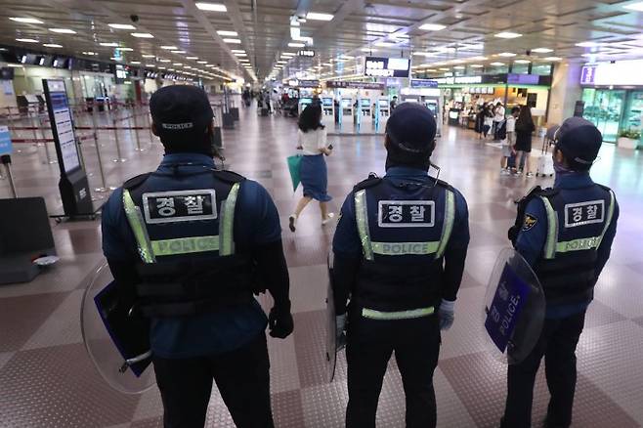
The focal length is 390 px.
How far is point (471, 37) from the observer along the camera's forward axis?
12688mm

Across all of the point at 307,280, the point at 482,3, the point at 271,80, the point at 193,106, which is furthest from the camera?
the point at 271,80

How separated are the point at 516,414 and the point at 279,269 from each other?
4.93 feet

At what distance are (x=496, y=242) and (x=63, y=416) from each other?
4679 millimetres

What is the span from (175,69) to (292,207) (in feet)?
111

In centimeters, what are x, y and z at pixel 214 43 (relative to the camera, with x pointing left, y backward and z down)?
(442, -1608, -704)

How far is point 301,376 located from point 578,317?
1.68 metres

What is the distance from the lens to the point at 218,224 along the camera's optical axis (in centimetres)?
135

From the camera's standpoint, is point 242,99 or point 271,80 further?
point 271,80

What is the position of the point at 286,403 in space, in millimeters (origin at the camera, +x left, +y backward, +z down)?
(216, -2420, 1175)

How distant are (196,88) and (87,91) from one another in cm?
3520

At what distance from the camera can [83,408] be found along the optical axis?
236cm

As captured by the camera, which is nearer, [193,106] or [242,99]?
[193,106]

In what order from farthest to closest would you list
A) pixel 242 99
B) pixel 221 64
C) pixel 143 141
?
1. pixel 242 99
2. pixel 221 64
3. pixel 143 141

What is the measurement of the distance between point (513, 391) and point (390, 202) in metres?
1.30

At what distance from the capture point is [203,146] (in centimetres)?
141

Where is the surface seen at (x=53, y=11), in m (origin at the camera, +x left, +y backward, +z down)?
(6.88, -9.98, -5.20)

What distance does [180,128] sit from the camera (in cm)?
133

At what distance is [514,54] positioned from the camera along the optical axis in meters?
17.2

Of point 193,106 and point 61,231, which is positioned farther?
point 61,231

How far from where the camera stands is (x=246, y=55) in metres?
22.0

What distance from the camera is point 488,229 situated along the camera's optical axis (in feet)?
17.8

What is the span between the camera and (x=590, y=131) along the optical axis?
1.78 meters
